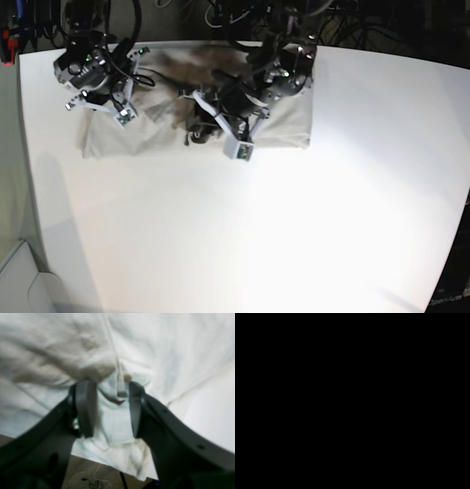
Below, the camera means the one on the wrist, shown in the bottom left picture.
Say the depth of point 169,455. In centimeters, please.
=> 7.1
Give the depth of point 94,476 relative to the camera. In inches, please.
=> 37.7
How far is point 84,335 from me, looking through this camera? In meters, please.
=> 0.114
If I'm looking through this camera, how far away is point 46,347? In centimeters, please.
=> 11.1
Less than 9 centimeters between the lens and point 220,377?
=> No.
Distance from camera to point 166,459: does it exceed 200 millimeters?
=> No.
